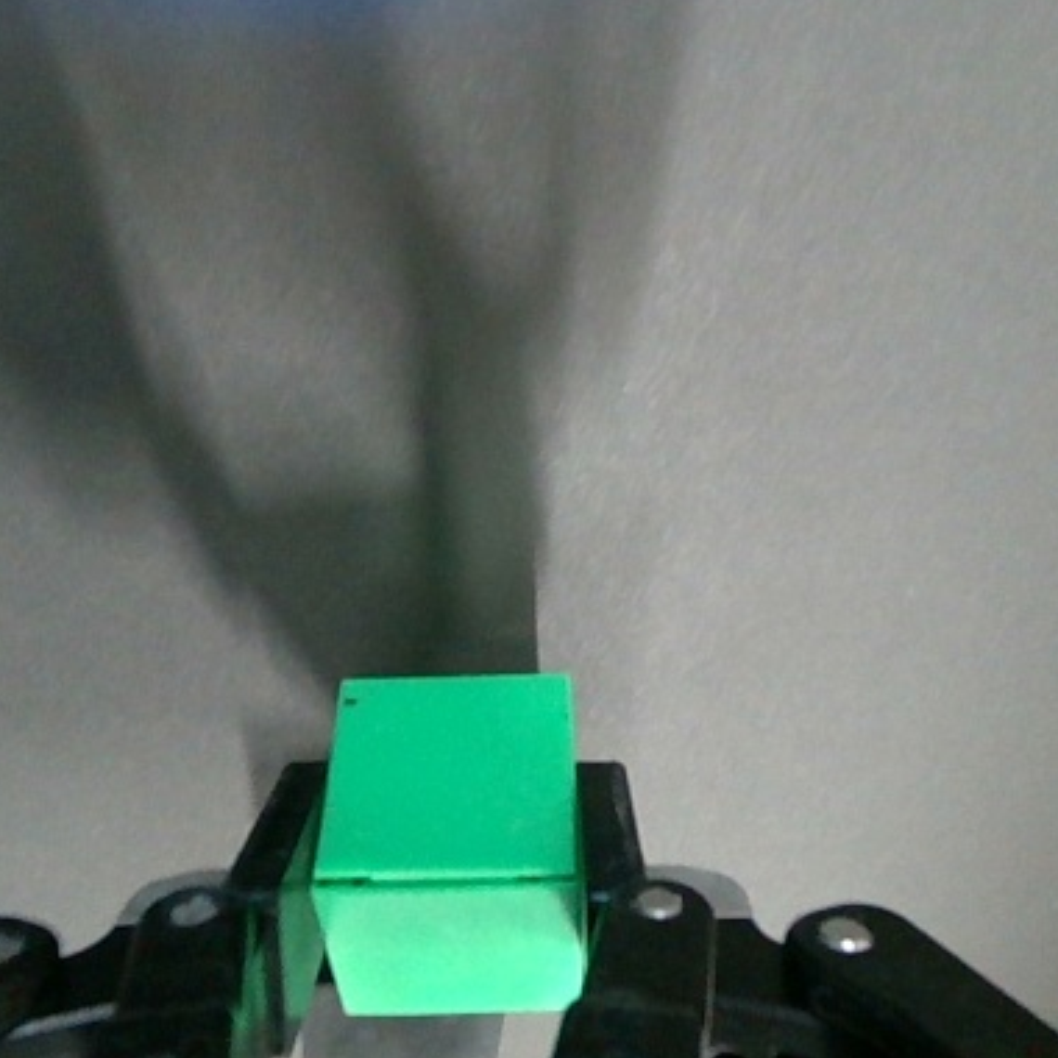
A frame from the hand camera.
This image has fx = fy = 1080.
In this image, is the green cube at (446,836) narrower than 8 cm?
Yes
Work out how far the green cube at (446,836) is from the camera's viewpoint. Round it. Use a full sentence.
The distance between the lens and the green cube at (446,836) is 14 cm.
